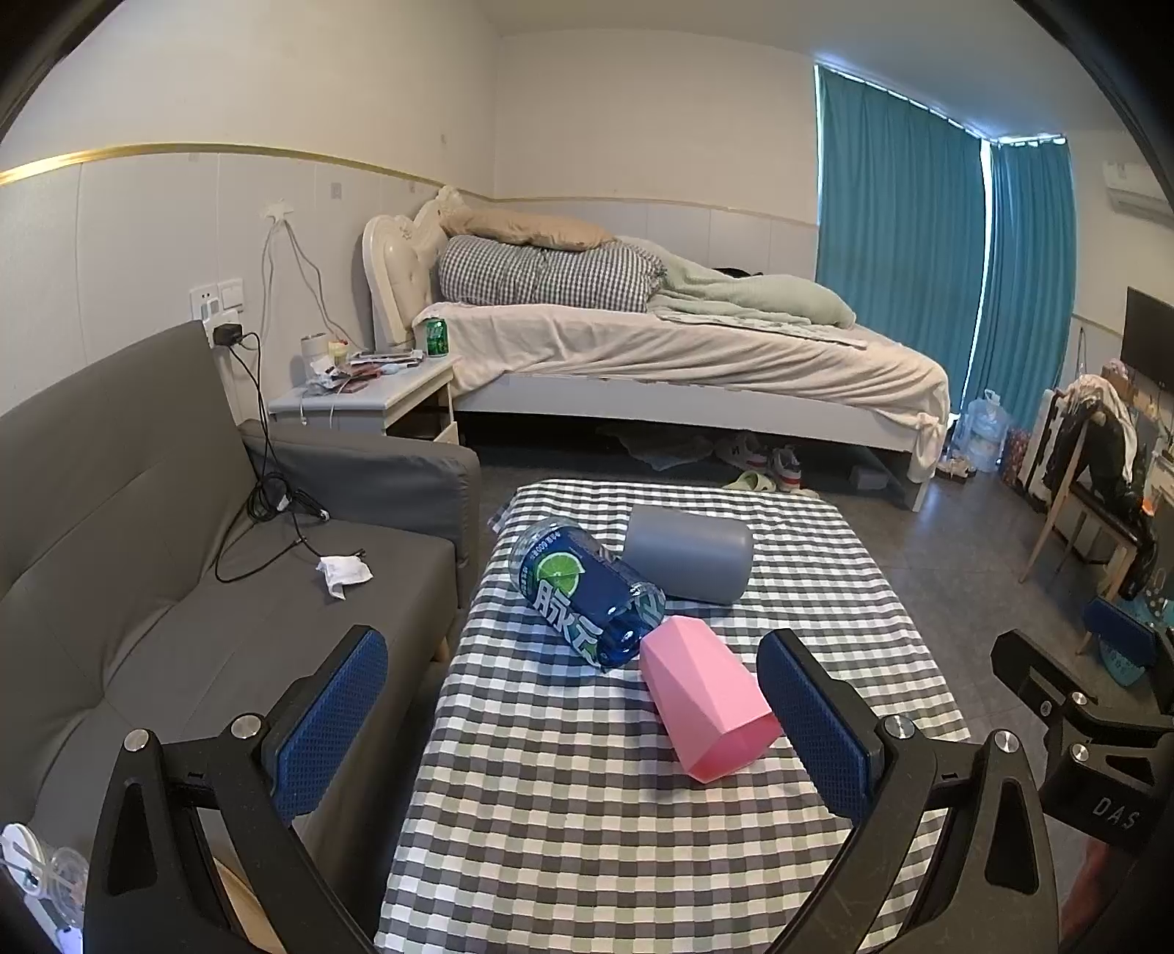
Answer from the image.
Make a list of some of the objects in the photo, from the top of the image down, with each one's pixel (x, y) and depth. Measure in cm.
checkered pillow: [616, 276], 141.6 cm
green can: [436, 329], 125.4 cm
bed: [884, 396], 124.6 cm
white nightstand: [386, 401], 96.6 cm
gray cylinder: [690, 556], 33.5 cm
white crumpled tissue: [338, 572], 63.1 cm
blue beverage bottle: [602, 607], 27.8 cm
pink plastic cup: [715, 715], 20.5 cm

